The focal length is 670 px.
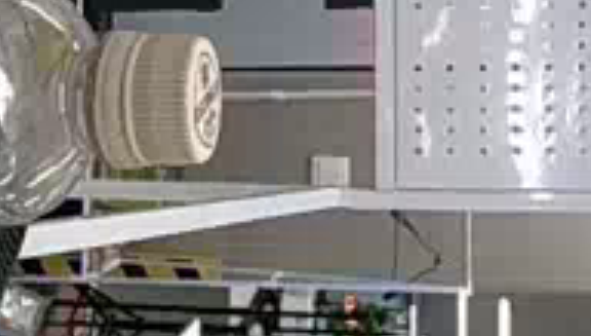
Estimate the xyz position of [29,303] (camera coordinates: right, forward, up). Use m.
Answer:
(-0.885, 2.223, -0.447)

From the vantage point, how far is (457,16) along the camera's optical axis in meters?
0.515

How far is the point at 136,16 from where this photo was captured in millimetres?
2222

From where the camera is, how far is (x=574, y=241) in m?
2.144

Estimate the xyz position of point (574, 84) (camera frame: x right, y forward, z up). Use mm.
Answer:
(211, 516, 64)

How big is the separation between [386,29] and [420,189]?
127 mm

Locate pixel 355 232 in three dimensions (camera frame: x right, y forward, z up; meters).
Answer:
(0.187, 2.186, -0.201)

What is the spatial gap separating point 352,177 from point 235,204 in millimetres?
1758

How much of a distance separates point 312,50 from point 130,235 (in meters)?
1.900

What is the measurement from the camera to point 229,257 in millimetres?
2236

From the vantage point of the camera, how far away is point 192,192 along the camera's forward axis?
547mm

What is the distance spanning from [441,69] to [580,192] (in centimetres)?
13.9

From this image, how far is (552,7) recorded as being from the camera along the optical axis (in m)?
0.511

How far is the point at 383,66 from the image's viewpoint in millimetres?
521

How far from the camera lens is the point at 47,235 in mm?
325

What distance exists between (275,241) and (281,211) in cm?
175.4

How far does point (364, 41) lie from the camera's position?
86.66 inches
